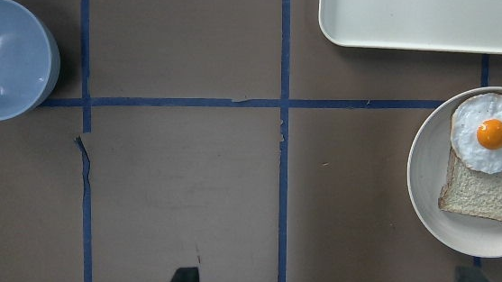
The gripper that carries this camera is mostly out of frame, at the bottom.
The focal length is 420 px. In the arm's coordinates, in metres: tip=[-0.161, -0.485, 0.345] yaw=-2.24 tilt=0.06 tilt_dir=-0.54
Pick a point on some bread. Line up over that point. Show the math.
Bread: at (501, 195)
Spot straight below the gripper: (303, 161)
Error right in the image ≈ 0.235 m
Error up in the image ≈ -0.040 m
Image right, in the arm's axes = (cos(yaw), sin(yaw)) = (cos(-2.24), sin(-2.24)) = (-0.620, -0.784)
Image up, in the arm's axes = (-sin(yaw), cos(yaw)) = (0.784, -0.620)
Move = error right × image right + error up × image up = 0.235 × (-0.620, -0.784) + (-0.040) × (0.784, -0.620) = (-0.177, -0.159) m
New position = tip + move = (-0.161, -0.485) + (-0.177, -0.159) = (-0.338, -0.644) m
Distance to move = √((-0.177)² + (-0.159)²) = 0.238 m
Already lined up (within 0.02 m)? 0.238 ≥ 0.02, so no
